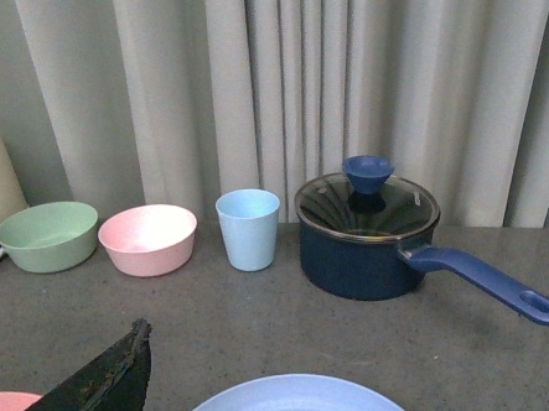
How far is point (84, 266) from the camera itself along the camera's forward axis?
2.061ft

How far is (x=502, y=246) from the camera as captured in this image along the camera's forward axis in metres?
0.648

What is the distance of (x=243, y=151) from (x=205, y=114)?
3.00 inches

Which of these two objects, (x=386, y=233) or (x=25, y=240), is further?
(x=25, y=240)

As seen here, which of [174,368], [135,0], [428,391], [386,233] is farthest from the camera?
[135,0]

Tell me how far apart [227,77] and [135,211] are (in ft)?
0.707

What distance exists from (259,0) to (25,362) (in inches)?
17.73

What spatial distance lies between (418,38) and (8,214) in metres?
0.574

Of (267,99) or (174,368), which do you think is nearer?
(174,368)

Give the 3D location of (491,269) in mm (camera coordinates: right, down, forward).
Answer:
(201, 59, 440)

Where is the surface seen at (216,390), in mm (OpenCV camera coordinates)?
(-53, 169, 445)

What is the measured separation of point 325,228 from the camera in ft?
1.727

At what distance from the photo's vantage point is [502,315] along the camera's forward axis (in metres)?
0.516

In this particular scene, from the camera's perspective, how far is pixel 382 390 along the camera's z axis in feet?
1.424

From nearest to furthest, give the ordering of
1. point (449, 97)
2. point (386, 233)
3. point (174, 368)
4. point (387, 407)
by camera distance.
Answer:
point (387, 407) → point (174, 368) → point (386, 233) → point (449, 97)

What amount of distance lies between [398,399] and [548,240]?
0.375 metres

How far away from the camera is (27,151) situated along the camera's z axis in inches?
28.68

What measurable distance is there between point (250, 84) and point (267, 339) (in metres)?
0.313

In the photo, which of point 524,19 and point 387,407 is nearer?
point 387,407

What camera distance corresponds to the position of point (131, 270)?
596 millimetres

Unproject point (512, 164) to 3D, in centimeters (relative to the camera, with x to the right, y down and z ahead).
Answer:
(32.2, -5.6, 64.8)

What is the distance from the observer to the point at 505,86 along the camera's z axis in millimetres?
597

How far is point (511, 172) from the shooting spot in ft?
2.153
